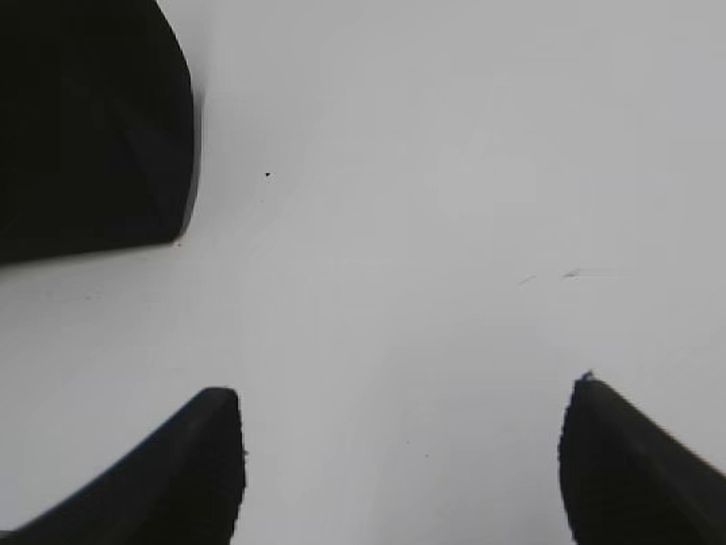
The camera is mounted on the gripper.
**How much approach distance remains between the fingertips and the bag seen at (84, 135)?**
Approximately 27.1 cm

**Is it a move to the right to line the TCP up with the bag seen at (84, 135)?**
Nope

